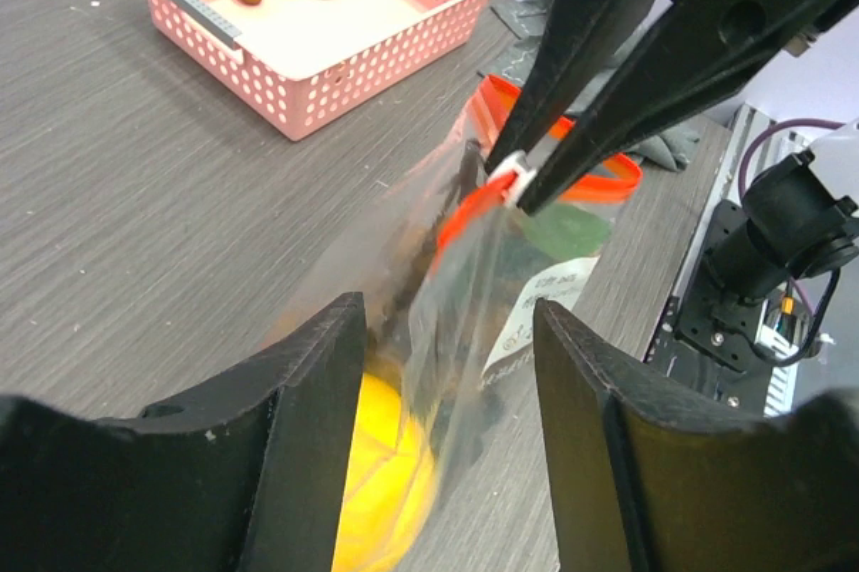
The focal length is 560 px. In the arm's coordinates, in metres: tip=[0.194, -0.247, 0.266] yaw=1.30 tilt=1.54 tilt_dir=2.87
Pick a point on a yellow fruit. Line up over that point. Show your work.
Yellow fruit: at (390, 485)
Going straight down, the gripper lands at: (348, 510)
Error right in the image ~ 0.002 m
Error up in the image ~ -0.022 m (measured parallel to the ground, though from here the point appears above the landing spot)
Image right, in the arm's axes = (cos(yaw), sin(yaw)) = (cos(1.30), sin(1.30)) = (0.267, 0.964)
Image up, in the arm's axes = (-sin(yaw), cos(yaw)) = (-0.964, 0.267)
Move = error right * image right + error up * image up = 0.002 * (0.267, 0.964) + (-0.022) * (-0.964, 0.267) = (0.022, -0.004) m
Target = tip + move = (0.194, -0.247) + (0.022, -0.004) = (0.216, -0.251) m
Length of the move = sqrt(0.022**2 + (-0.004)**2) = 0.022 m
Lined up already (within 0.02 m)? 0.022 >= 0.02, so no
